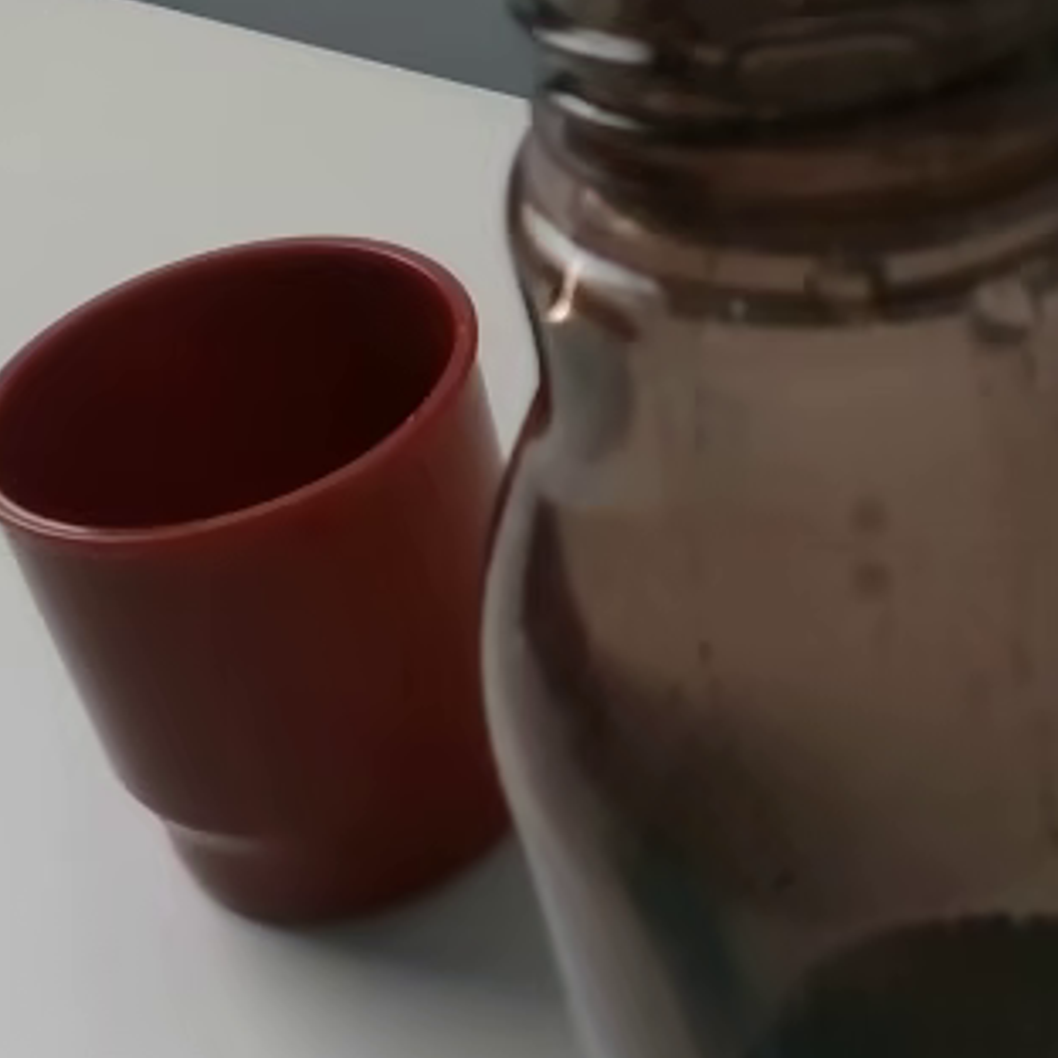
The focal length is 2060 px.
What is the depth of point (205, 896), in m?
0.353
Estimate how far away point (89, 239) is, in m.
0.552
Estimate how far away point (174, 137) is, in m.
0.596
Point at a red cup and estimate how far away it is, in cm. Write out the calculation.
Position in the image: (235, 466)
Edges: (159, 274), (460, 862)
Size in pixels = √((460 - 159)² + (862 - 274)²) = 661 px
Physical size ≈ 11.2 cm
Distance from the camera = focal length × physical size / size in pixels = 2060 × 11.2 / 661 = 34.9 cm
